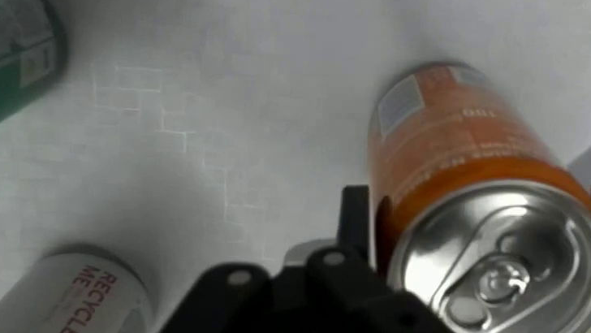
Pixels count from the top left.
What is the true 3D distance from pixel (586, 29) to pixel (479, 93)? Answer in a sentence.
I'd say 6.5 centimeters.
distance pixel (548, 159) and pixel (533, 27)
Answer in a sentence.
They're about 9.0 centimeters apart.
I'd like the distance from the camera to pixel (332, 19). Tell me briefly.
Estimated at 21.6 centimeters.
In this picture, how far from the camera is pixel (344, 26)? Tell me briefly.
Somewhere near 21.6 centimeters.
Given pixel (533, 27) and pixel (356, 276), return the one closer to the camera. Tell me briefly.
Pixel (356, 276), I think.
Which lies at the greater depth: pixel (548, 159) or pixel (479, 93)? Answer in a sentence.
I think pixel (479, 93).
